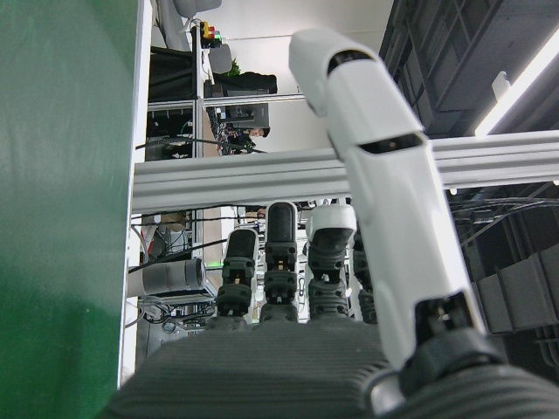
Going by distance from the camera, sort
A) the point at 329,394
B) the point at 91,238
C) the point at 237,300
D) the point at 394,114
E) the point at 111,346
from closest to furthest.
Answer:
the point at 329,394 → the point at 394,114 → the point at 237,300 → the point at 91,238 → the point at 111,346

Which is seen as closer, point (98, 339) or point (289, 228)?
point (289, 228)

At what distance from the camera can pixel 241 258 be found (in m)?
0.254

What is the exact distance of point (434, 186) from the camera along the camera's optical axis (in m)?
0.109

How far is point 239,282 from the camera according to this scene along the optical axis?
24.5 centimetres

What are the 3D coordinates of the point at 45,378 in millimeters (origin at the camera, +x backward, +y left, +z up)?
(-207, 121, -85)

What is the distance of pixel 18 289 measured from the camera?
18.5cm

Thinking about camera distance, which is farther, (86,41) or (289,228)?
(86,41)

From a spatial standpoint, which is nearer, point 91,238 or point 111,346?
point 91,238

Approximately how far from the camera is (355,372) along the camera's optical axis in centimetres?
9.1

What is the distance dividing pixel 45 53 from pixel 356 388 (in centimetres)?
23.2

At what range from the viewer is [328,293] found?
0.691ft

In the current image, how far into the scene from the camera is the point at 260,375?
87 mm

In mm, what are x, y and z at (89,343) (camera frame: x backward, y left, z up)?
(-262, 124, -85)

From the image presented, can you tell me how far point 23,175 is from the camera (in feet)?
0.629

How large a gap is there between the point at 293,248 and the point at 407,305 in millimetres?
140

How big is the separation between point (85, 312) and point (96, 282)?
2.4 centimetres

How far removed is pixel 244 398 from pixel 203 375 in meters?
0.011

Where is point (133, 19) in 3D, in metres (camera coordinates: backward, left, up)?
(-0.396, 0.145, 0.189)

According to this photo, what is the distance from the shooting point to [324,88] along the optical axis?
5.23 inches

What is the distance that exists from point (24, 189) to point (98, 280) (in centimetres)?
10.4

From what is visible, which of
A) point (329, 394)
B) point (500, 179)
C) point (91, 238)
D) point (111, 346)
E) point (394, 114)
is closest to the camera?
point (329, 394)

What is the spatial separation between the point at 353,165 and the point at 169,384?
75 mm
